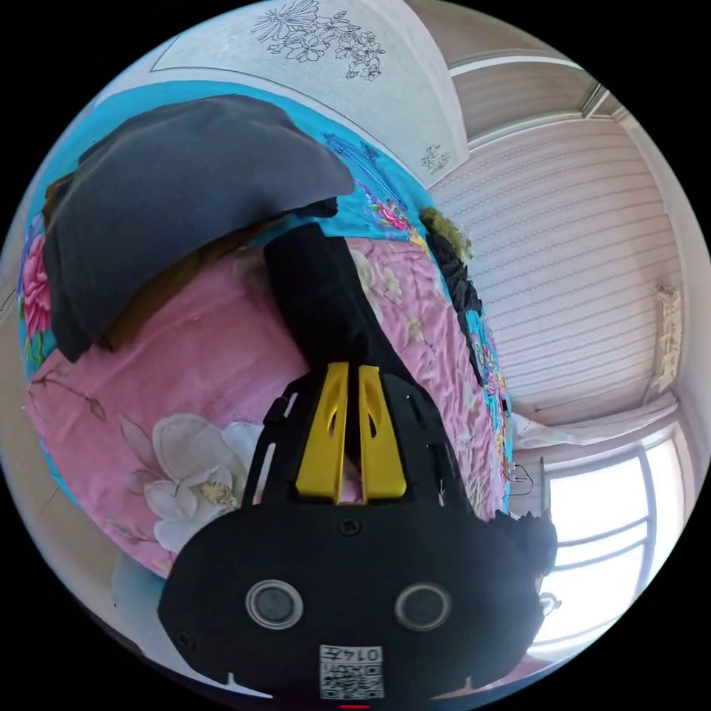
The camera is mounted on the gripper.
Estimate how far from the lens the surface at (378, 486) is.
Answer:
6.2 centimeters.
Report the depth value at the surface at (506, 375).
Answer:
206.5 centimeters.
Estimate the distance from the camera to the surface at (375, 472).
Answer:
6.6 centimeters.
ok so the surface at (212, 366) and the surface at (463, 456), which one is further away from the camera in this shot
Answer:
The surface at (463, 456).
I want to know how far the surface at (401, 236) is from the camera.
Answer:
60.0 centimeters.
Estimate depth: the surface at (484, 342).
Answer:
132.6 centimeters.
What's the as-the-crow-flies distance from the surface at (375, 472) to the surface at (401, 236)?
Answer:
71.1 centimeters.
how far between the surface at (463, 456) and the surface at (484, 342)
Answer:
106.4 centimeters.
